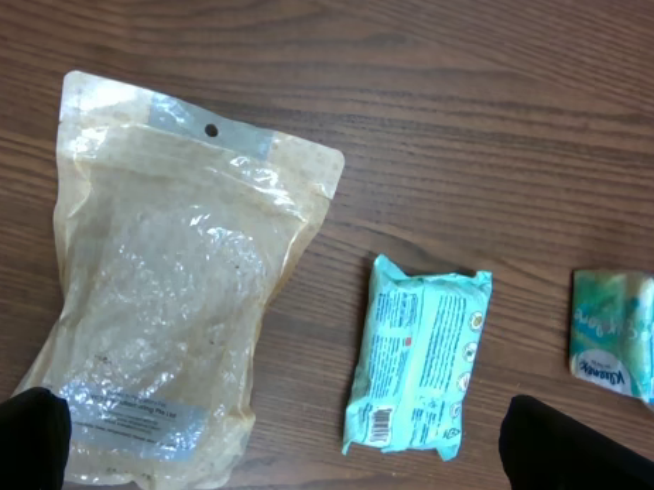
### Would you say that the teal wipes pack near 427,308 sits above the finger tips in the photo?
Yes.

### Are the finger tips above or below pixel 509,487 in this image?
Above.

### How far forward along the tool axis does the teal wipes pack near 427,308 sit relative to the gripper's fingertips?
16.2cm.

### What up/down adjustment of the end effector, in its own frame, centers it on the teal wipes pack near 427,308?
Down 7.8cm.

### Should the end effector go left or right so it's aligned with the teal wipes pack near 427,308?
Right.

